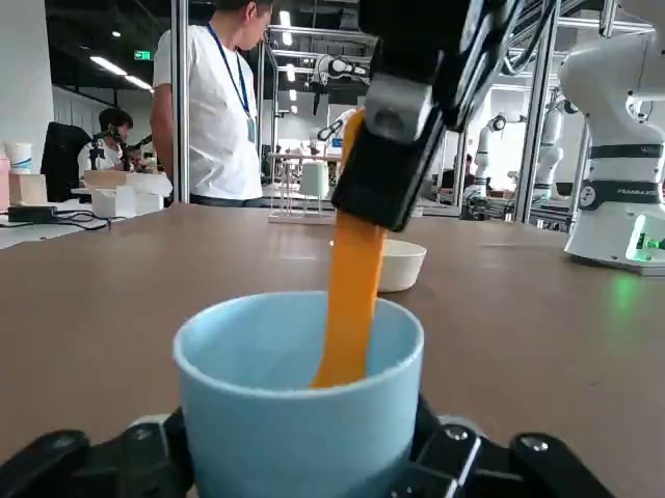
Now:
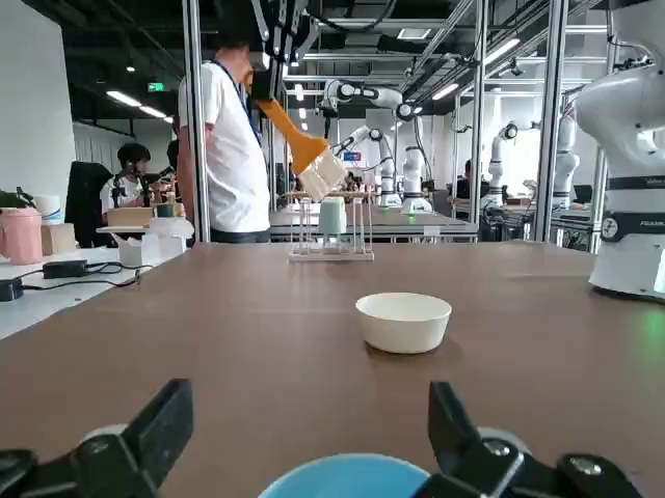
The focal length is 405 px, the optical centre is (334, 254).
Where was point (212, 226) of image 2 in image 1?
[192, 191]
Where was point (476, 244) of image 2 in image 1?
[457, 221]
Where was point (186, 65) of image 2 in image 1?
[172, 17]
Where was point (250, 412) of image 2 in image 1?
hidden
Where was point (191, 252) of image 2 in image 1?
[168, 210]
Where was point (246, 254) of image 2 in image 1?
[225, 214]
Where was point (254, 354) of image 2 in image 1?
[223, 284]
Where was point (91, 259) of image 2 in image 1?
[61, 207]
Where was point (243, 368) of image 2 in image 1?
[211, 294]
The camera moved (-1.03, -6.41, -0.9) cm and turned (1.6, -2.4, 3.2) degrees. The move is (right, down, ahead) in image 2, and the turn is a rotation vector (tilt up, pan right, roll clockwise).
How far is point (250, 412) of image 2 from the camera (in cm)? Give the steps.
In image 1: hidden, so can't triangulate
Estimated depth ≈ 35.5 cm
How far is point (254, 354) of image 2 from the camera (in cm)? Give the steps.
In image 1: (223, 284)
Lens distortion: small
With the camera's turn undone = (223, 284) rotated by (-1.6, 2.4, -3.2) degrees = (243, 301)
Disparity in y = 301 - 354 = -53 px
Pixels from centre = 301 - 254 = 47 px
Depth = (focal length * move down - pixels from centre * move ahead) / disparity = (405 * (-6.41) - 47 * (-0.9)) / (-53) = (-2596.05 - (-42.3)) / (-53) = -2553.75 / (-53) = 48.2 cm
